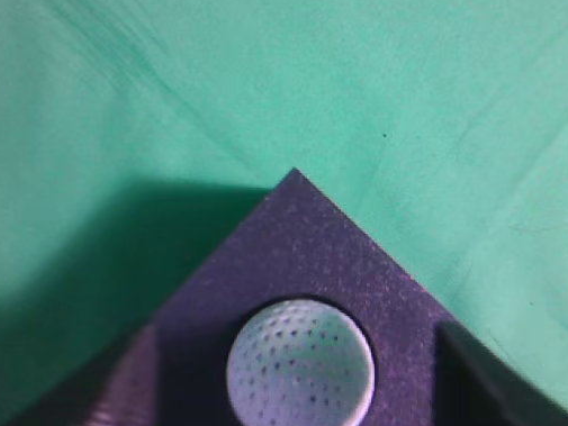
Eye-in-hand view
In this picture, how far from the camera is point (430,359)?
That's 9.1 cm.
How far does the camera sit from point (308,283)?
The depth is 16.2 cm.
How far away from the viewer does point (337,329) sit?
15.3 cm from the camera.
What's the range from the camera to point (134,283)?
Close to 25.4 cm.
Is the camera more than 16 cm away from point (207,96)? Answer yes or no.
Yes
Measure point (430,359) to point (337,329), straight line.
I'd say 6.4 cm.
